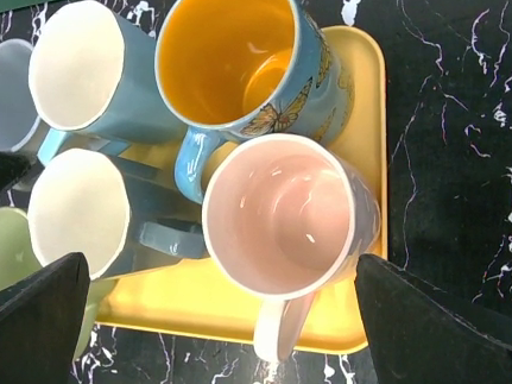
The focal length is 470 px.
- You're trying to reach the yellow tray at (188,298). Move left or right?
= left
- How far across, left or right, is the green mug at (0,252) from the jaws, in meters?
= left 0.179
- Would the green mug at (0,252) remain out ahead of the end effector after it moves 0.3 meters forward? (Y/N)
= N.
- How far in front of the tool tip does the yellow tray at (188,298) sit along the gripper's axis, ignoring sideways offset, in meters? Just the number.
= 0.098
